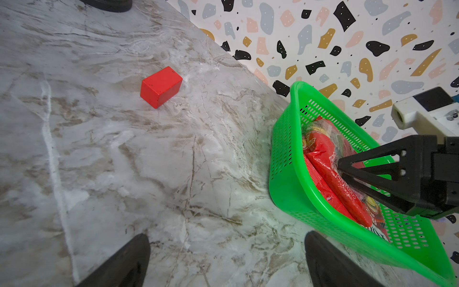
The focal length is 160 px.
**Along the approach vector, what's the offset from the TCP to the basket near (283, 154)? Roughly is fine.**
The basket near (283, 154) lies ahead of the gripper tips, along the gripper axis, by 6 in.

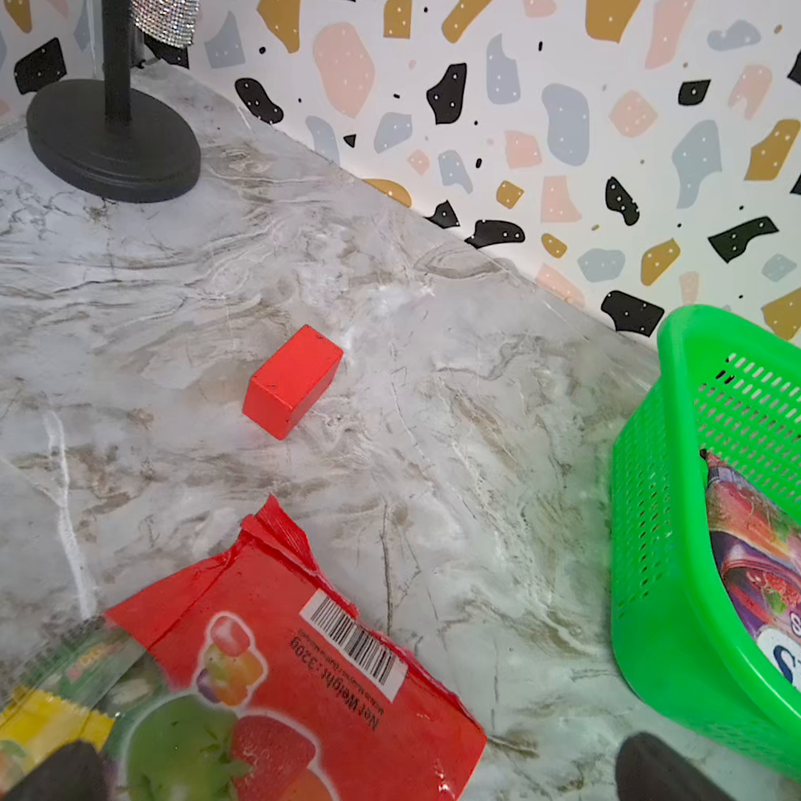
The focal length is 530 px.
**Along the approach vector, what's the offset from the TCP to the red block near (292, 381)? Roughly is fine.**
The red block near (292, 381) lies ahead of the gripper tips, along the gripper axis, by 8 in.

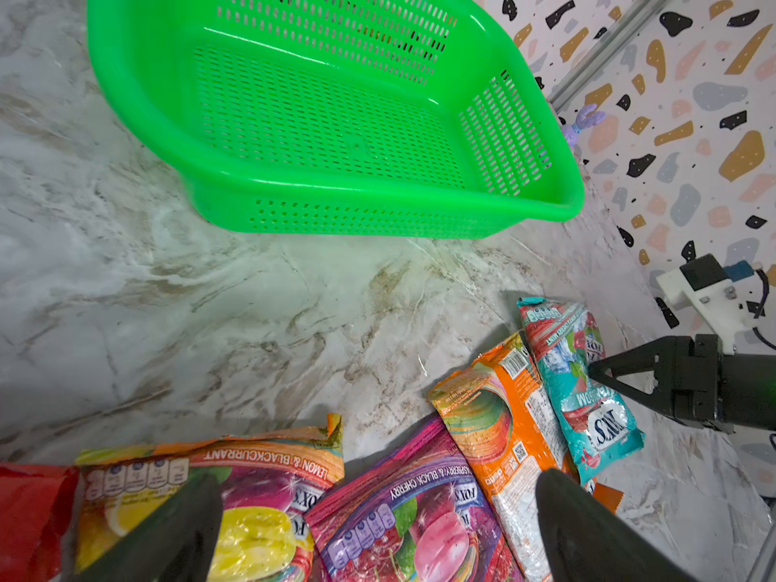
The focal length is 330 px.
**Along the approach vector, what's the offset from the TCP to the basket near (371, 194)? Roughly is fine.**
The basket near (371, 194) lies ahead of the gripper tips, along the gripper axis, by 5 in.

